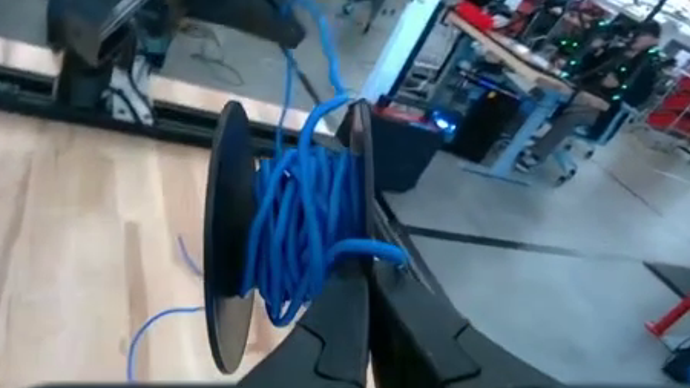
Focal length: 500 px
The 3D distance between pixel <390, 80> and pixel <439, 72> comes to 4.0 ft.
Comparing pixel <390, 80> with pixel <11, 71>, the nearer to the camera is pixel <11, 71>.
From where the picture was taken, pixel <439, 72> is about 11.9 ft away.
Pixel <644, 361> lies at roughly 7.7 ft from the camera.
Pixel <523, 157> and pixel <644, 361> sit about 5.5 ft from each other.
